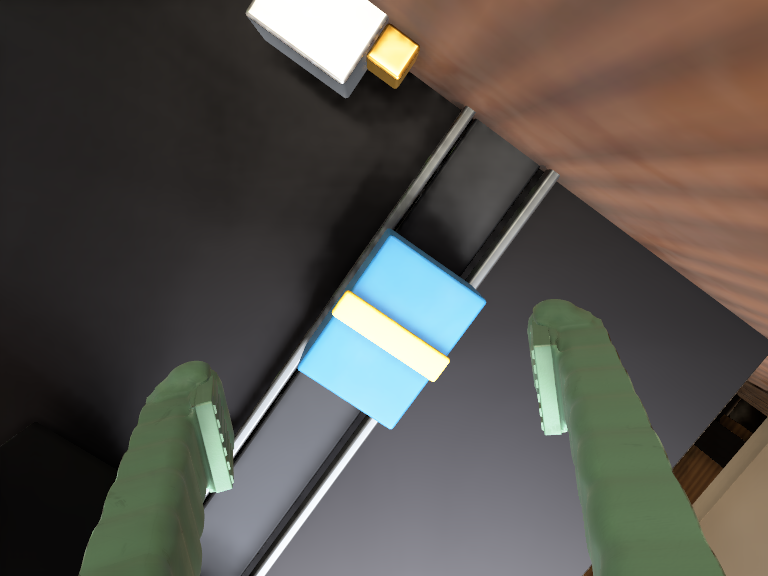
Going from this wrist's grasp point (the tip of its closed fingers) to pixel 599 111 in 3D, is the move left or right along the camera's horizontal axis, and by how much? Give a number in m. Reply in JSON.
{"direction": "right", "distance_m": 0.079}

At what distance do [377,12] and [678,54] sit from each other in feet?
0.55

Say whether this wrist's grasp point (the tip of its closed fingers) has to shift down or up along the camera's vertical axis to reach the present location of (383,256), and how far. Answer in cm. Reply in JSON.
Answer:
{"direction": "up", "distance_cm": 5.3}

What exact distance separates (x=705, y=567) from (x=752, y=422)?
4.407 feet

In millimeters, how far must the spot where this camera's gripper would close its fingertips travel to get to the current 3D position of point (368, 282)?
86

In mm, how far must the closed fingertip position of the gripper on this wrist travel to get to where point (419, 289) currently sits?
88

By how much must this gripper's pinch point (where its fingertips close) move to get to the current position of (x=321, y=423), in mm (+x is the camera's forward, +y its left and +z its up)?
(153, 39, -53)

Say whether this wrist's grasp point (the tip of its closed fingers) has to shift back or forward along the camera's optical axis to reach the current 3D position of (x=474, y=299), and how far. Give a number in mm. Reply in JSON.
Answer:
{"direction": "forward", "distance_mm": 79}

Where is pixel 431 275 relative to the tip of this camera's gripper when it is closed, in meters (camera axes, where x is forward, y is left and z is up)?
(0.076, -0.027, 0.043)

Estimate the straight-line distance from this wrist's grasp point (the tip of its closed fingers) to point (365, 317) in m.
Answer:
0.08

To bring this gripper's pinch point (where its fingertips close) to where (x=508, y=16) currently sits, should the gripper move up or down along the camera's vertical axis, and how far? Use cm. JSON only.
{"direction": "up", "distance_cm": 12.2}

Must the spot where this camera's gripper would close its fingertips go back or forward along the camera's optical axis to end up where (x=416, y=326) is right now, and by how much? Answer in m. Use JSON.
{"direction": "forward", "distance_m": 0.081}

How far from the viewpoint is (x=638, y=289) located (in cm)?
38.0

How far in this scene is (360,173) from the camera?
0.36m

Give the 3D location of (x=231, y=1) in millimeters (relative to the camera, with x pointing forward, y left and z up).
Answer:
(342, 90, 169)

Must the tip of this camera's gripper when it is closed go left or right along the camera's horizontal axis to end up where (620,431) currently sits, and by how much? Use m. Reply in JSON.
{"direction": "right", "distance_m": 0.055}

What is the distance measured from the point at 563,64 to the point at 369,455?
28.8 cm

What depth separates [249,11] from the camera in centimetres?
26.9

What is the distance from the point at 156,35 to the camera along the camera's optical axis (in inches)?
13.57

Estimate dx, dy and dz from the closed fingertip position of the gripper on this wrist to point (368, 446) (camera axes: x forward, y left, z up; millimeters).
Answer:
(165, 9, -72)
